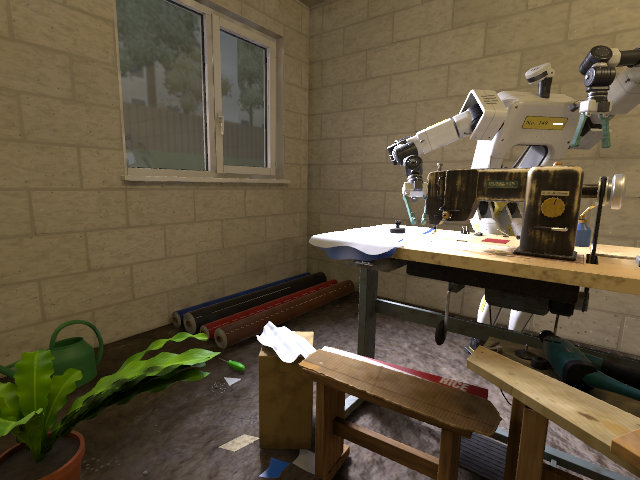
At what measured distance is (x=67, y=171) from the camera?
1814 millimetres

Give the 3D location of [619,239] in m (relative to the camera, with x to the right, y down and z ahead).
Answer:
(1.727, -0.003, 2.021)

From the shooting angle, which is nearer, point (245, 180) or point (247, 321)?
point (247, 321)

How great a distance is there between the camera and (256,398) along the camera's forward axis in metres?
1.566

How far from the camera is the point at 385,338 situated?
86.64 inches

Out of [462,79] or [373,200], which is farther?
[373,200]

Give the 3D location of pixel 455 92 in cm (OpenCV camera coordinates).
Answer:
(95.2, -103.7, 246.4)

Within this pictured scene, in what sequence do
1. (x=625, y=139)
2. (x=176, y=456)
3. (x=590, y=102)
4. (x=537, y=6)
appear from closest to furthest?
(x=176, y=456), (x=590, y=102), (x=625, y=139), (x=537, y=6)

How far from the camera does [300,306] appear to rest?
2501 millimetres

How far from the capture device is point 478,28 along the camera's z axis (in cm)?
233.2

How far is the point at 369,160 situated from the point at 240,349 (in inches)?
71.25

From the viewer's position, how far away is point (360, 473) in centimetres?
117.0

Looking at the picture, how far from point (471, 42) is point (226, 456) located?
8.986 ft

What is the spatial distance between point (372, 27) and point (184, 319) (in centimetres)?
259.9

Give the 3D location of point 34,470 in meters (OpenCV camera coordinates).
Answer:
(-0.768, 0.620, 0.943)

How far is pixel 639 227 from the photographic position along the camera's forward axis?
1.964 meters

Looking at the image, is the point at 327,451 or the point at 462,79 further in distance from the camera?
the point at 462,79

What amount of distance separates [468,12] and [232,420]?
110.07 inches

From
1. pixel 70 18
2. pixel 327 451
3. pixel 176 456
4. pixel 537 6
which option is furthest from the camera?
pixel 537 6

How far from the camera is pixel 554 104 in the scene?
1.581 m

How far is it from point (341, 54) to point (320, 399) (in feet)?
9.251

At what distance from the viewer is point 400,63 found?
8.786 ft

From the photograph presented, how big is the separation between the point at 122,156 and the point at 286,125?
143.2 centimetres
